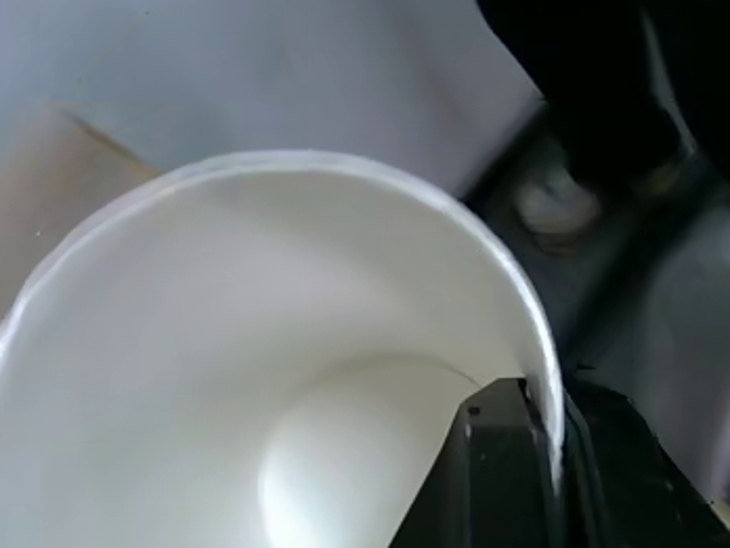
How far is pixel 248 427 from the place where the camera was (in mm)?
143

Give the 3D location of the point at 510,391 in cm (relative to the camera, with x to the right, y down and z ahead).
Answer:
(1.5, 1.2, 8.3)

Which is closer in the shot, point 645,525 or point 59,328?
point 645,525

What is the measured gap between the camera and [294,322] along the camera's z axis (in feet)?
0.43

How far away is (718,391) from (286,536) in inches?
14.49

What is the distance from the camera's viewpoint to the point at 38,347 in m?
0.10

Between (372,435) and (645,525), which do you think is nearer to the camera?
(645,525)

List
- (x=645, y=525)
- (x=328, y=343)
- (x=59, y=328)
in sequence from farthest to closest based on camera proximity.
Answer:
(x=328, y=343)
(x=59, y=328)
(x=645, y=525)

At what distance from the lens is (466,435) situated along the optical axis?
7.6cm

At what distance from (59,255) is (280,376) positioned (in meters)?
0.05

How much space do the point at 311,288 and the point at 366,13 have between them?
92.5 centimetres

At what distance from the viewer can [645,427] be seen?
7.4cm

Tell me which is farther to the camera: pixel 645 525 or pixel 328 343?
pixel 328 343

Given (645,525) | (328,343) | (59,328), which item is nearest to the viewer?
(645,525)

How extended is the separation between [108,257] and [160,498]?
0.05m

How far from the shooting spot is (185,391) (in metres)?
0.13

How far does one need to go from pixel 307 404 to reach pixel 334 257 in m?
0.04

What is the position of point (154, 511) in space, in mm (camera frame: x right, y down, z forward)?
(-32, 37, 128)

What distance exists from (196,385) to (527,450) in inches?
2.80

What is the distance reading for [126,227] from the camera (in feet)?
0.32

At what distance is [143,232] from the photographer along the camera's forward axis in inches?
3.94

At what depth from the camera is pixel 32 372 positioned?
0.333 ft

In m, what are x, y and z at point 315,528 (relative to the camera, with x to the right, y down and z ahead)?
(-0.009, 0.045, 0.144)
